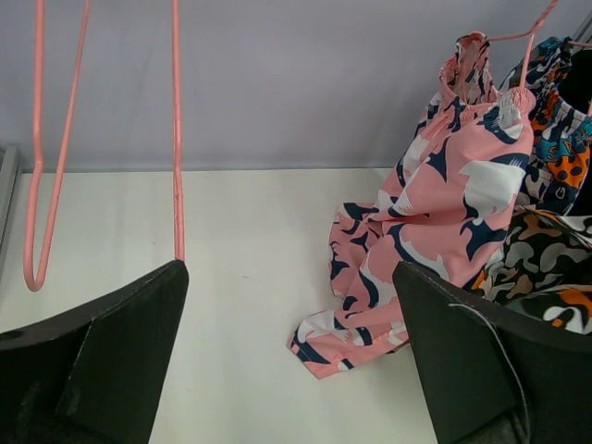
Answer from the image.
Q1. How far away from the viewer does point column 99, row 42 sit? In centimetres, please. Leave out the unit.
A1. 54.5

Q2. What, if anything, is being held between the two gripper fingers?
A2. Nothing

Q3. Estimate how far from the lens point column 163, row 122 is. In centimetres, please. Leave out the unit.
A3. 67.3

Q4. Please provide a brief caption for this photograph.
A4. Patterned fabric items and pink hangers near a dark gripper

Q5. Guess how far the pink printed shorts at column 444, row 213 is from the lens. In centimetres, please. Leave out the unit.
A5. 39.8

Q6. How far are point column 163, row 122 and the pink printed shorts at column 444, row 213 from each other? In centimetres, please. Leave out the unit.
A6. 52.8

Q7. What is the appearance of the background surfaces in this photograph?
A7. There is a plain grey surface above a plain off-white surface.

